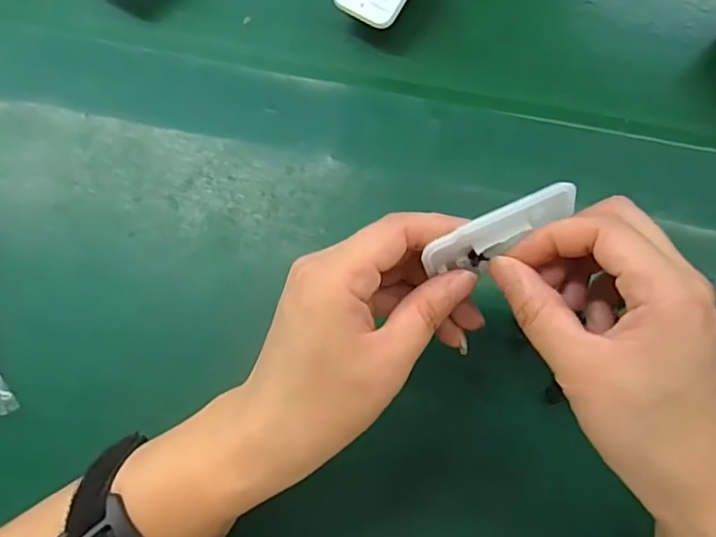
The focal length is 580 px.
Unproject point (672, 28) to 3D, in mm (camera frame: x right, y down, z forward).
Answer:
(203, -155, 353)

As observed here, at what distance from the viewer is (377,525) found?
12.02 inches

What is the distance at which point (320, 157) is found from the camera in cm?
34.5

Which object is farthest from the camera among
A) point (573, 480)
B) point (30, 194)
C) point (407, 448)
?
point (30, 194)

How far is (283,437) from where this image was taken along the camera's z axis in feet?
0.72

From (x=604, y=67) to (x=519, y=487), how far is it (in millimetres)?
260

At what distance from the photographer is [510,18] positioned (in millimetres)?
373

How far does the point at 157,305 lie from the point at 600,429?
245 mm

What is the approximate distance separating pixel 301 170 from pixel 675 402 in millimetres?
233

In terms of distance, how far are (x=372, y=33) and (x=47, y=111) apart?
20.2 cm

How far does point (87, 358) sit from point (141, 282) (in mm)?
49

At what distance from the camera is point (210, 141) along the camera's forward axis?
35.1 centimetres

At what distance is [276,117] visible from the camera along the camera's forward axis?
0.36 meters

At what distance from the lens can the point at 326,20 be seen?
1.219ft

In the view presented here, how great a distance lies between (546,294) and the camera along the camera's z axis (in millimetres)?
224

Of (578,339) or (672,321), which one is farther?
(578,339)

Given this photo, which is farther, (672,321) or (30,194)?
(30,194)

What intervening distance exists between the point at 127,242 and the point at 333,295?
7.02 inches

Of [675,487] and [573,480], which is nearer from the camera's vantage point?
[675,487]

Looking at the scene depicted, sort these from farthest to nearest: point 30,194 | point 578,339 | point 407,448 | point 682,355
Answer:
point 30,194
point 407,448
point 578,339
point 682,355

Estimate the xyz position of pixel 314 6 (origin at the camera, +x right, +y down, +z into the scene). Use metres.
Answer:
(-0.027, -0.168, 0.373)

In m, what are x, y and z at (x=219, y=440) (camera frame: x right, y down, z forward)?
(-0.053, 0.066, 0.230)

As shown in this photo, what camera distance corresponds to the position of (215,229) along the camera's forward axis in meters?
0.34
